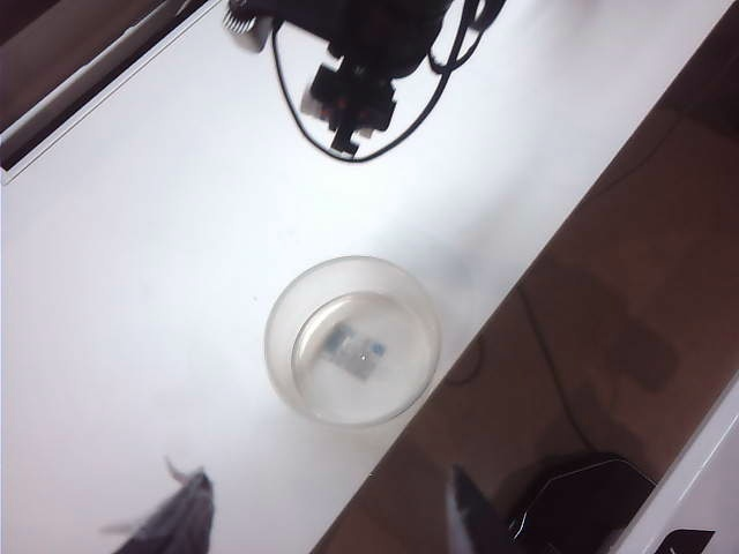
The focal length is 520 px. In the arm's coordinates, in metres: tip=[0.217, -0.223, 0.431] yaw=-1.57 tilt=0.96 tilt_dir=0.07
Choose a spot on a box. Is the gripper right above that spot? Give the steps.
Box: at (352, 341)
Going straight down, the gripper lands at: (422, 531)
Gap right in the picture ≈ -0.056 m
Gap up in the picture ≈ 0.166 m
Picture right, in the arm's axes = (cos(yaw), sin(yaw)) = (cos(-1.57), sin(-1.57)) = (0.001, -1.000)
Picture up, in the arm's axes = (-sin(yaw), cos(yaw)) = (1.000, 0.001)
Move = gap right × picture right + gap up × picture up = -0.056 × (0.001, -1.000) + 0.166 × (1.000, 0.001) = (0.166, 0.056) m
New position = tip + move = (0.217, -0.223) + (0.166, 0.056) = (0.383, -0.167) m
Distance to move = √(0.166² + 0.056²) = 0.175 m
Lined up (within 0.02 m)? 0.175 ≥ 0.02, so no
